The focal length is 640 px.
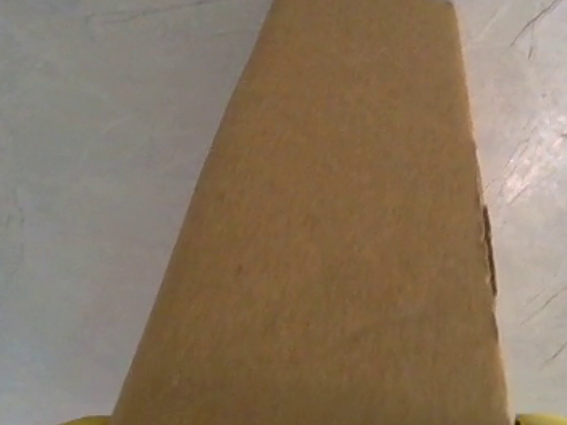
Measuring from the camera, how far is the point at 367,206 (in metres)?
0.09

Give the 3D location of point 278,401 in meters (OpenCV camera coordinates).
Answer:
(0.000, 0.019, 0.064)

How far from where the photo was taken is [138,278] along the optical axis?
0.711 feet

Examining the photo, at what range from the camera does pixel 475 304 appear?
0.248ft

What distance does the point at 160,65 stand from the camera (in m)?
0.16

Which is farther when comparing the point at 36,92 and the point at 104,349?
the point at 104,349

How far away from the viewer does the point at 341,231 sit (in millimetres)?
82

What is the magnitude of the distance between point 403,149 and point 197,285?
3.9 cm

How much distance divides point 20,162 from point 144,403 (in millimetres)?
145

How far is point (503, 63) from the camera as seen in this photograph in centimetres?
14.1

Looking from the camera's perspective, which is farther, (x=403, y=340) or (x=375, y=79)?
(x=375, y=79)

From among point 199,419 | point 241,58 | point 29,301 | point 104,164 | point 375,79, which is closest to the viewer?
point 199,419

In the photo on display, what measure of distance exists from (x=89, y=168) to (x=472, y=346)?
14.2 cm

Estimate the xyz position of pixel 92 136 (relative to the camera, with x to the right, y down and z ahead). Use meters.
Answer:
(-0.053, -0.021, 0.178)

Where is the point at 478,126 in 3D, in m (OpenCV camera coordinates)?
(0.048, -0.021, 0.153)

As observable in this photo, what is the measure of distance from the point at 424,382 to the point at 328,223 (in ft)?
0.08

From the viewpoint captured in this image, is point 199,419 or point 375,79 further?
point 375,79

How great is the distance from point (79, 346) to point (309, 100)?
184mm

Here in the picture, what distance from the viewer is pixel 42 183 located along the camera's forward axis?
0.19m

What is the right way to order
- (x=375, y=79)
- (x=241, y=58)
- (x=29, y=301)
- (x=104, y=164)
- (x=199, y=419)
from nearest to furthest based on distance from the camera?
(x=199, y=419) < (x=375, y=79) < (x=241, y=58) < (x=104, y=164) < (x=29, y=301)

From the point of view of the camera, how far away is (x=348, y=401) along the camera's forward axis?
0.212ft

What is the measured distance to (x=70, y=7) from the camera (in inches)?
5.97

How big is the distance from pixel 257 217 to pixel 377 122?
29 millimetres
